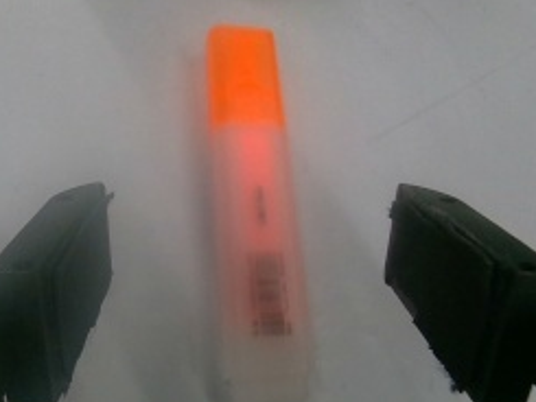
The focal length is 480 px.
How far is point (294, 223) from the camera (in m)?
0.141
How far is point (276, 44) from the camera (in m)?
0.184
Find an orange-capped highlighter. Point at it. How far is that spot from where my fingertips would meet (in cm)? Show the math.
Where the fingertips would meet: at (249, 230), depth ≈ 11.2 cm
Orange-capped highlighter: at (265, 330), depth ≈ 12.5 cm
Forward = object depth − fingertip depth = 12.5 − 11.2 = 1.3 cm
Right of the fingertips ≈ 0.5 cm
Down from the fingertips ≈ 2.7 cm
Distance = √(forward² + right² + down²) = √(1.3² + 0.5² + 2.7²) = 3.0 cm
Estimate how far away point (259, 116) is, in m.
0.149
